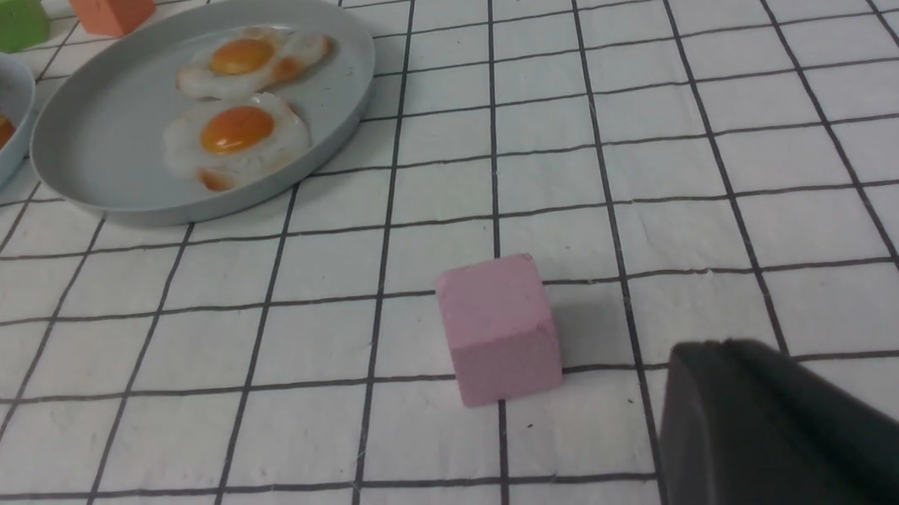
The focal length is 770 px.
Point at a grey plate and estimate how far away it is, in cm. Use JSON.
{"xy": [110, 112], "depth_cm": 44.2}
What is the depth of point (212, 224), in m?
0.362
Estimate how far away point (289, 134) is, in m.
0.389
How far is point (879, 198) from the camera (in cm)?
30.0
